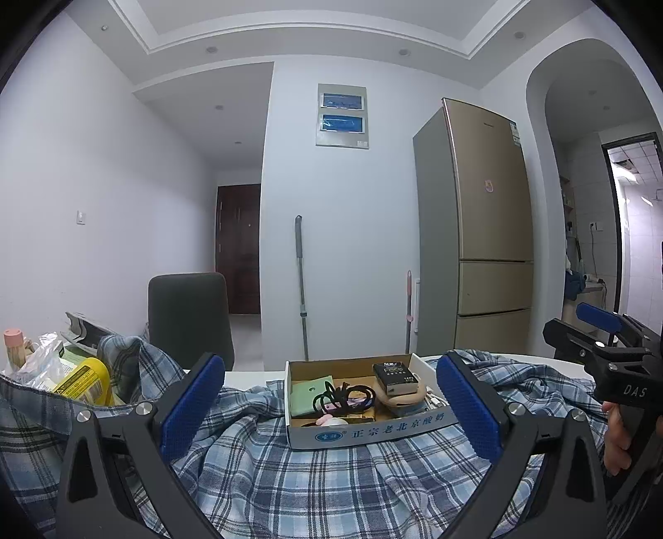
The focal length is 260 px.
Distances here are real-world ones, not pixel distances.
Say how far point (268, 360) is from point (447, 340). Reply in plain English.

The estimated distance from point (447, 340) to point (268, 360) is 3.4 ft.

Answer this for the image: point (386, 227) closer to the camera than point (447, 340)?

No.

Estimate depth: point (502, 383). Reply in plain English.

The z-distance from the camera to point (502, 383) is 1.1 ft.

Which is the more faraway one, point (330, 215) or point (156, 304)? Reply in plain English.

For point (330, 215) versus point (156, 304), the deeper object is point (330, 215).

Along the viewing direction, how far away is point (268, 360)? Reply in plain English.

Seen from the camera, point (268, 360) lies at a depth of 4.8 ft.

